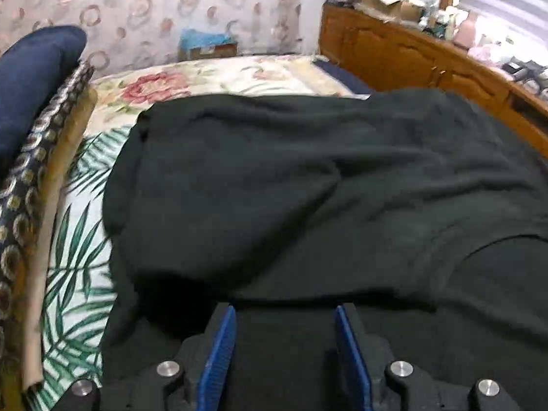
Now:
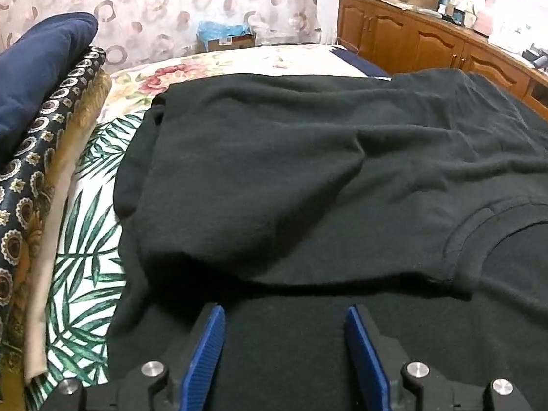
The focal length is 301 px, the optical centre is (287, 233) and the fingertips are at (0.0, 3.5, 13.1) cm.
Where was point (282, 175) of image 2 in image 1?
[261, 195]
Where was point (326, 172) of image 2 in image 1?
[303, 192]
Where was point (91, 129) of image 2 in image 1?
[78, 143]
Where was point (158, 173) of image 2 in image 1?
[146, 192]
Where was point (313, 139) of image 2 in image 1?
[291, 160]
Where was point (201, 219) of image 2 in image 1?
[186, 237]
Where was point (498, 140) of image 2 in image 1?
[470, 159]
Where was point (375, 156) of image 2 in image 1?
[350, 176]
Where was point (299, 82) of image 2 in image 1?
[279, 103]
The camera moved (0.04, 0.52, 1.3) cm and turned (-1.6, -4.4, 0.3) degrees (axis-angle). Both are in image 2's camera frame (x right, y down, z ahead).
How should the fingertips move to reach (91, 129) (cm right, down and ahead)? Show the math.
Same point in image 1: (78, 143)
Lens distortion: too large to triangulate
Depth by eye ≈ 19.8 cm
Right of the camera ≈ -16.1 cm
Down from the camera ≈ -8.5 cm
Offset = (right, down, depth) - fingertips = (-16.1, -8.5, 19.8) - (0.0, 3.5, 13.1) = (-16.1, -12.0, 6.7) cm
Would closing now pinch that exact spot? no
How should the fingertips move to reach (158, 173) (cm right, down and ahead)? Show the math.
Same point in image 1: (146, 192)
Lens distortion: too large to triangulate
Depth by eye ≈ 14.8 cm
Right of the camera ≈ -6.9 cm
Down from the camera ≈ -3.2 cm
Offset = (right, down, depth) - fingertips = (-6.9, -3.2, 14.8) - (0.0, 3.5, 13.1) = (-6.9, -6.7, 1.7) cm
Would closing now pinch that exact spot? no
